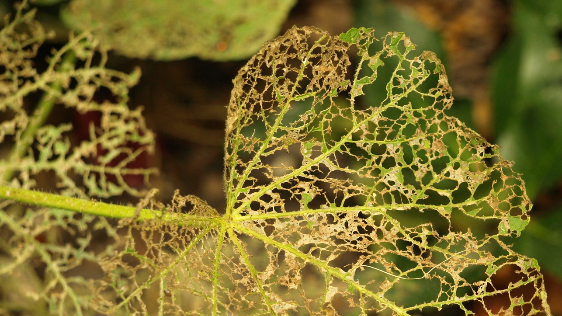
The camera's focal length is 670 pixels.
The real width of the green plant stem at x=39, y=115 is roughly 0.003 m.
